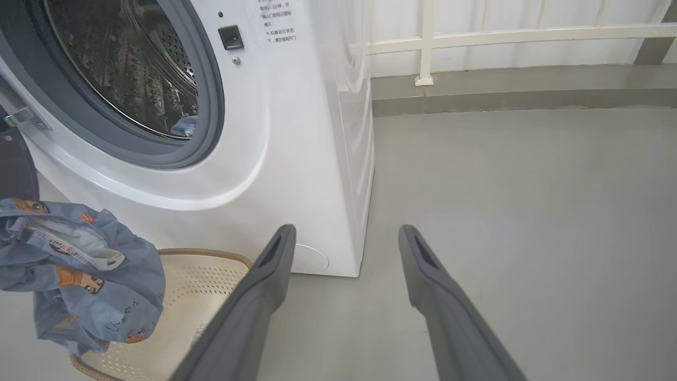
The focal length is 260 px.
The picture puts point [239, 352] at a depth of 5 cm.
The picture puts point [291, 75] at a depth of 25 cm.
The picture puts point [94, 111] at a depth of 39 cm.
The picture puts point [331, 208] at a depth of 37 cm.
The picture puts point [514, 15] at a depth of 83 cm.
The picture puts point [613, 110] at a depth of 81 cm.
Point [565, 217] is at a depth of 54 cm.
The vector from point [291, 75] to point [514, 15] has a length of 98 cm.
